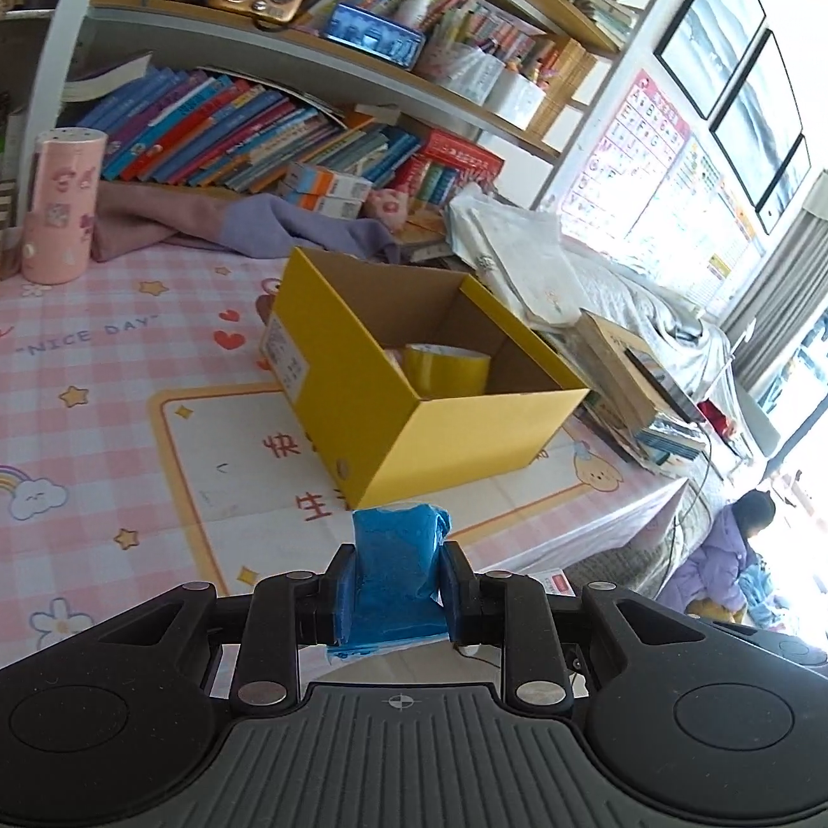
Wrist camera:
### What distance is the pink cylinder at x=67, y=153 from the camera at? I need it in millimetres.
Approximately 311 millimeters.

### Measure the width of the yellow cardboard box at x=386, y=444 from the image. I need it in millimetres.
It measures about 286 millimeters.

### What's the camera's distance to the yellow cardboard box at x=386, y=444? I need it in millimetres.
It's about 330 millimeters away.

